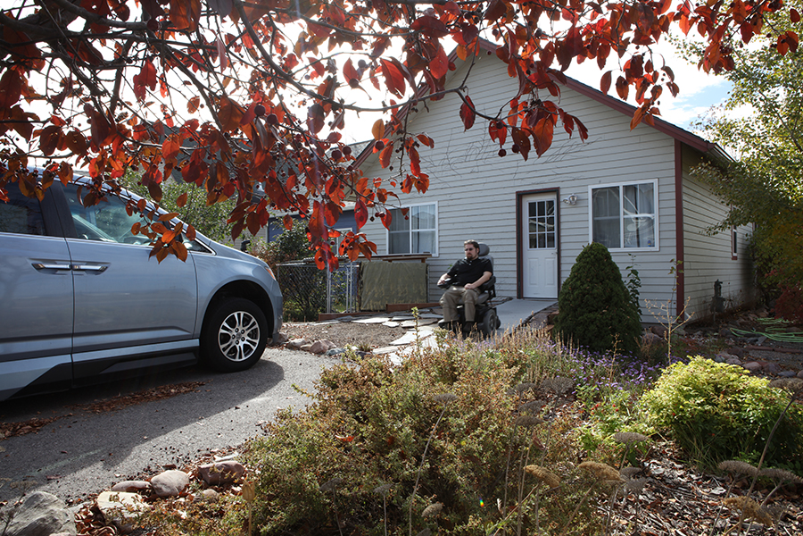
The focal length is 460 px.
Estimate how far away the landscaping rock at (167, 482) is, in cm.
231.6
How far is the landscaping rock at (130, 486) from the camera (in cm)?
231.2
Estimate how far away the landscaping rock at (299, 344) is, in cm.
625.4
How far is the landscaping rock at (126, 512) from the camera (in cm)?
195.9
